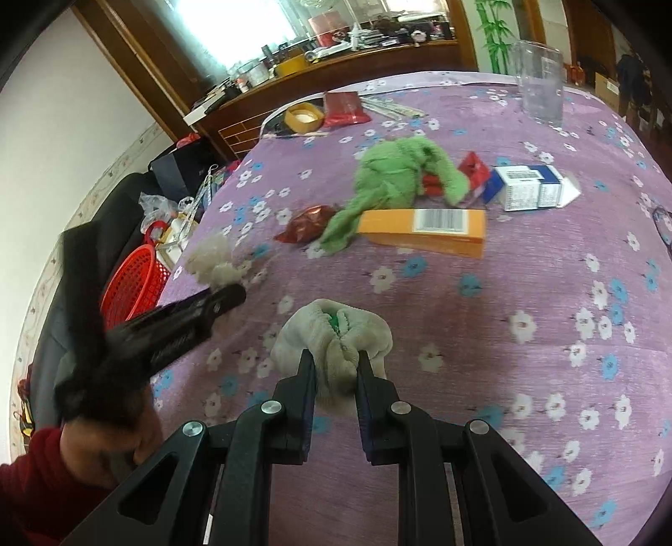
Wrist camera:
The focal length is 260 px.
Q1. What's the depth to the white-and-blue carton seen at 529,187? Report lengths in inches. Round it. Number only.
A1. 7

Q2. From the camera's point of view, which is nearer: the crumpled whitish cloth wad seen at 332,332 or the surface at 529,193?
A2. crumpled whitish cloth wad seen at 332,332

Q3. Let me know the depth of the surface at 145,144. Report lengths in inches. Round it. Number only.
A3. 46

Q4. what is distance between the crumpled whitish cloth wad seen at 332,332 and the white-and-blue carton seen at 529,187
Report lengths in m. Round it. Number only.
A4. 0.24

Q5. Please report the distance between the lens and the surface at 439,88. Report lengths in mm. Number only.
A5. 441

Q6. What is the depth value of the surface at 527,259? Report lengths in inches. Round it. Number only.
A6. 7

